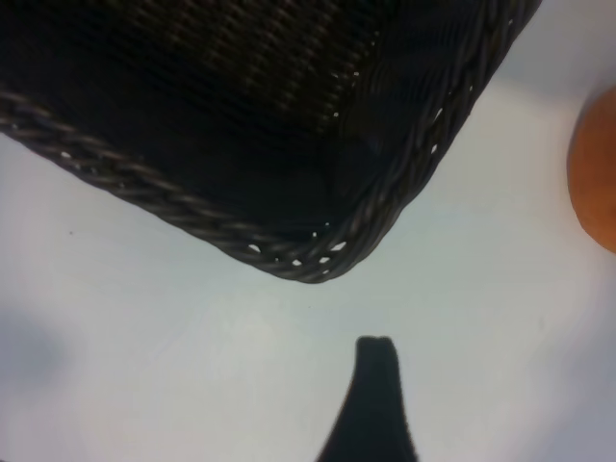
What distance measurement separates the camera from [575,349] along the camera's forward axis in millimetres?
229

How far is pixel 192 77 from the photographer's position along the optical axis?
21.7cm

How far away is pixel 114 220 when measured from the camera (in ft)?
0.762

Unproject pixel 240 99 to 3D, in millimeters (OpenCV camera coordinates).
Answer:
(-31, -53, 219)

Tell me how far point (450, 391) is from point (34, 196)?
215 millimetres

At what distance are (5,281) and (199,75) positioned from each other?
135 millimetres

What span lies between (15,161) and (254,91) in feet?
0.385

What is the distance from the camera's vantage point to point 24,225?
0.234m

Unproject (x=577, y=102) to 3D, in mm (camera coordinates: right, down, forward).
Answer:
(118, -52, 220)

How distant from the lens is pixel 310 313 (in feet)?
0.758

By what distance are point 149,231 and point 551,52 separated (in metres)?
0.198

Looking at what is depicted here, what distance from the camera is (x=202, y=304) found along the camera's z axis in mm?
233

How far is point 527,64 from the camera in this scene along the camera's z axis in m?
0.220

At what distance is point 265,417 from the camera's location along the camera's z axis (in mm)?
235

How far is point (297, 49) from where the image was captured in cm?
21.9

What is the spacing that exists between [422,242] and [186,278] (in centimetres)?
11.1

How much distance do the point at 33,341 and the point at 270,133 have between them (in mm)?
151

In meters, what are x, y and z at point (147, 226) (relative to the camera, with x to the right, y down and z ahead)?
(-0.076, 0.003, 0.232)
